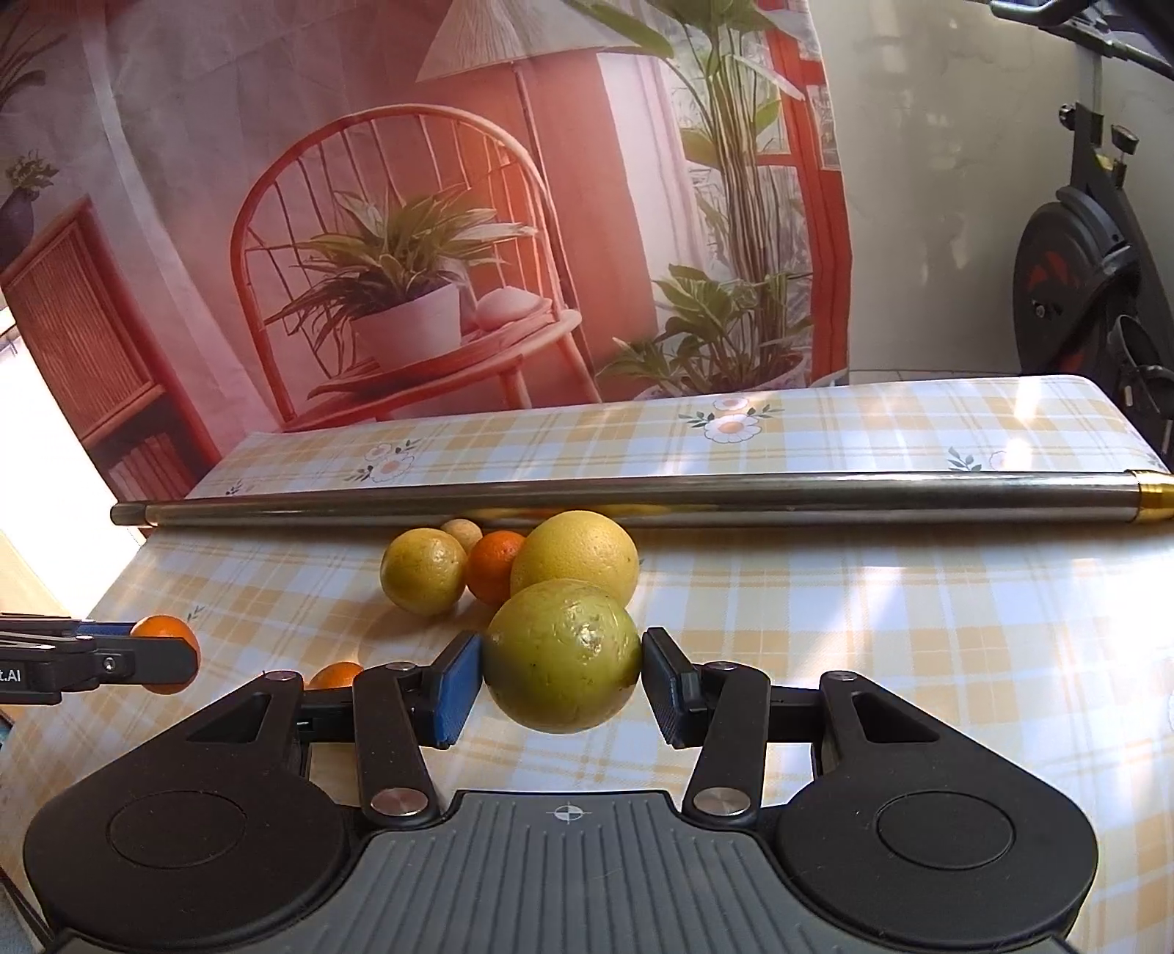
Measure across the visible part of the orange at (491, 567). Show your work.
Actual size ≈ 3.7 cm
Edges: (482, 601), (501, 531)
Size in the image = √((501 − 482)² + (601 − 531)²) = 73 px
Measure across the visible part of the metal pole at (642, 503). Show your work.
Actual size ≈ 2.6 cm
Edges: (642, 477), (643, 527)
Size in the image = √((643 − 642)² + (527 − 477)²) = 50 px
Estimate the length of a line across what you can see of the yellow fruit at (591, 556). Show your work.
Actual size ≈ 5.1 cm
Edges: (521, 549), (637, 561)
Size in the image = √((637 − 521)² + (561 − 549)²) = 117 px
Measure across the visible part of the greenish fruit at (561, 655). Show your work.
Actual size ≈ 3.6 cm
Edges: (561, 579), (561, 732)
Size in the image = 732 − 579 = 153 px
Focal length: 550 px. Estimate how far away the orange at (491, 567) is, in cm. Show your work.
Distance from the camera = focal length × actual size ÷ size in the image = 550 × 3.7 ÷ 73 = 27.9 cm
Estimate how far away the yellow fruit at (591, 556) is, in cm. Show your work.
Distance from the camera = focal length × actual size ÷ size in the image = 550 × 5.1 ÷ 117 = 24.0 cm
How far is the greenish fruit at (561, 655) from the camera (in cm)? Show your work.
Distance from the camera = focal length × actual size ÷ size in the image = 550 × 3.6 ÷ 153 = 12.9 cm
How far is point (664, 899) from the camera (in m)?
0.043
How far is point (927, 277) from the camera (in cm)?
99.2
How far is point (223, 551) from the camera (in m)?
0.408
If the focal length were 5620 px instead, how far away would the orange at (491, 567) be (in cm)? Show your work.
Distance from the camera = focal length × actual size ÷ size in the image = 5620 × 3.7 ÷ 73 = 284.8 cm
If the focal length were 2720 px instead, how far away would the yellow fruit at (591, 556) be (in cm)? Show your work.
Distance from the camera = focal length × actual size ÷ size in the image = 2720 × 5.1 ÷ 117 = 118.6 cm
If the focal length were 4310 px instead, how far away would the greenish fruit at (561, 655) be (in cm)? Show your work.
Distance from the camera = focal length × actual size ÷ size in the image = 4310 × 3.6 ÷ 153 = 101.4 cm
